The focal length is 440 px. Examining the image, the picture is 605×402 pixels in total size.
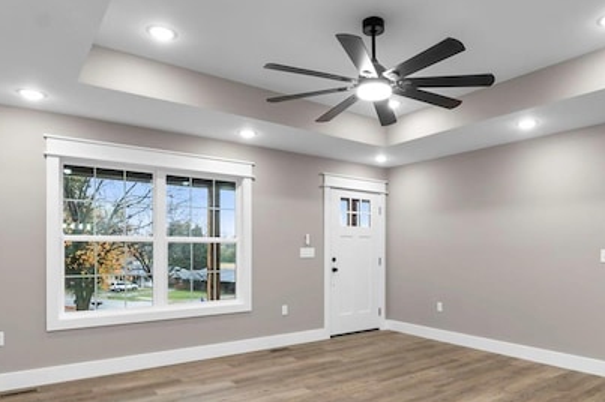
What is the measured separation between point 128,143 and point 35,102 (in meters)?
0.82

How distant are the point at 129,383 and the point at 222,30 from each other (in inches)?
126

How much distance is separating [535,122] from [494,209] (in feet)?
4.19

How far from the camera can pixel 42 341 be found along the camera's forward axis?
4294 millimetres

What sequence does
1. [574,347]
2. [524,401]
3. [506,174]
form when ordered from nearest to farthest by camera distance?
[524,401] → [574,347] → [506,174]

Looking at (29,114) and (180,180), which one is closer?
(29,114)

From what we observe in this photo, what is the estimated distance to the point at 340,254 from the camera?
20.2 ft

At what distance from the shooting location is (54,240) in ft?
14.6

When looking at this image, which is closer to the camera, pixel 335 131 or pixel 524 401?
pixel 524 401

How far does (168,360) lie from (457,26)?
4229 mm

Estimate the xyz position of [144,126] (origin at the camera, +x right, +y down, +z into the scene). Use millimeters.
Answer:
(-1592, -746, 4949)

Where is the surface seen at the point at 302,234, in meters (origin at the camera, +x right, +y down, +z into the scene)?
(0.03, 0.46, 5.83)

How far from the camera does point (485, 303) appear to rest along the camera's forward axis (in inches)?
200

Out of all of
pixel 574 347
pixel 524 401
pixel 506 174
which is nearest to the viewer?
pixel 524 401

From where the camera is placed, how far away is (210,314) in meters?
5.08

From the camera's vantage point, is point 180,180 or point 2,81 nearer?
point 2,81

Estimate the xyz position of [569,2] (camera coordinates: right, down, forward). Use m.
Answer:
(1.74, -1.29, 2.75)

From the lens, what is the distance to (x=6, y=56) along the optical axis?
11.1ft

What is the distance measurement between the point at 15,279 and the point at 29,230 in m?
0.45

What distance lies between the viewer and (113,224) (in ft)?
16.0

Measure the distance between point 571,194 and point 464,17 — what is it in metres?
2.46

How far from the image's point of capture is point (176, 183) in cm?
525

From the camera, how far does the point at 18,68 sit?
3.56 m
